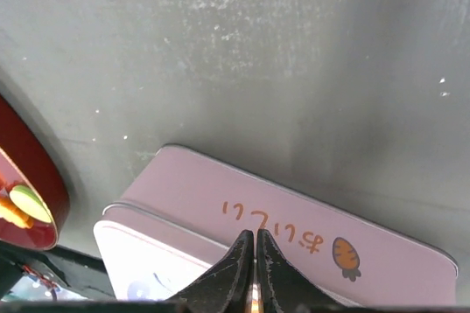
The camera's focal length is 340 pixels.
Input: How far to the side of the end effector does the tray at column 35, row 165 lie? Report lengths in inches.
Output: left by 6.2 inches
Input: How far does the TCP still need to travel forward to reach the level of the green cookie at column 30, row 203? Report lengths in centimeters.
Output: 10.8 centimeters
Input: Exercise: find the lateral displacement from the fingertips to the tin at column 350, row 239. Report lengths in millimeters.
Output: right by 46 millimeters
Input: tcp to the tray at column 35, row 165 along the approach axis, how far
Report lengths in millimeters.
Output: 87 millimeters
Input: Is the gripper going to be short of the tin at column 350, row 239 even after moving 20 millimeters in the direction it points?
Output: no
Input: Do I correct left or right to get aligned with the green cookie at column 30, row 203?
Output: left
